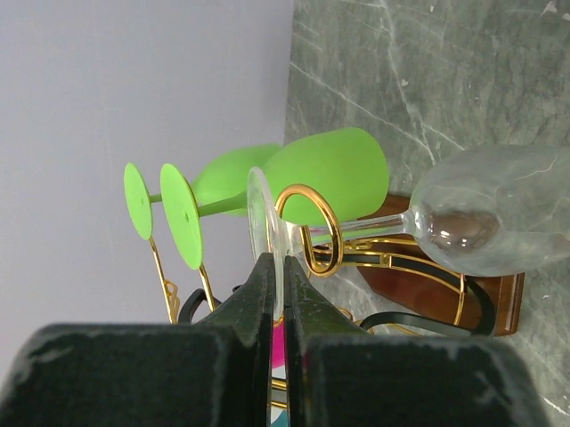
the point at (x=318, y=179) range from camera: 25.9cm.
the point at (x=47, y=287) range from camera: 52.7cm.
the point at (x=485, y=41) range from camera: 32.0cm.
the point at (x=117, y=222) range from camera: 54.8cm.
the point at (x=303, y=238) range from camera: 16.2cm.
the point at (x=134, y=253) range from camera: 58.2cm.
